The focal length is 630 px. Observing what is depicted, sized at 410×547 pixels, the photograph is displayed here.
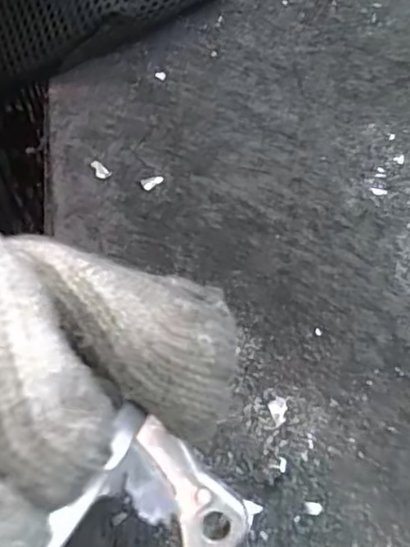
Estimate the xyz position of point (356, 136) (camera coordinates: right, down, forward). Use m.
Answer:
(0.061, -0.055, 0.249)

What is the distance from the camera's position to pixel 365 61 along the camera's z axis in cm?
27.3

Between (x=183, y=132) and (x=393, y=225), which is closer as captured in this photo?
(x=393, y=225)

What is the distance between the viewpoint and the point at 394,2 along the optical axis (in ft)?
0.977

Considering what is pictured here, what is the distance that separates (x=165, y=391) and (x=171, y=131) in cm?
14.9

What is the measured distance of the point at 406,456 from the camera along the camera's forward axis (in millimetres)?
179

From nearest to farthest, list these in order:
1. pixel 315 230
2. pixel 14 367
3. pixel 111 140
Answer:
pixel 14 367
pixel 315 230
pixel 111 140

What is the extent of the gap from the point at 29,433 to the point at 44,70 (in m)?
0.202

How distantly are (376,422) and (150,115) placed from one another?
0.482 feet

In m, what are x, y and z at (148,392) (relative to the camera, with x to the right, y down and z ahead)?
(-0.011, 0.023, 0.126)

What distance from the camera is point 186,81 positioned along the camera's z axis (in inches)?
10.52

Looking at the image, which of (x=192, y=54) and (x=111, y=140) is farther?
(x=192, y=54)

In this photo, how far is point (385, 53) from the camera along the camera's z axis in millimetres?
274

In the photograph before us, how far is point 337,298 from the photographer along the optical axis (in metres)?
0.207

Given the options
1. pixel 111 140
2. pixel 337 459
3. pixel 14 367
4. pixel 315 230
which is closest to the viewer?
pixel 14 367

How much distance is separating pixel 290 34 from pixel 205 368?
211mm

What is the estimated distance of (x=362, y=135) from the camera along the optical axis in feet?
0.815

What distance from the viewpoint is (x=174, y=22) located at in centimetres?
28.4

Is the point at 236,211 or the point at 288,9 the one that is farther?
the point at 288,9

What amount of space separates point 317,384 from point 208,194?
0.268ft

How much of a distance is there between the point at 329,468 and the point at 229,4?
222mm

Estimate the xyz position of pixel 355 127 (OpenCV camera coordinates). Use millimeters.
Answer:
(61, -60, 251)

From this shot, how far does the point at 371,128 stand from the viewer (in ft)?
0.819
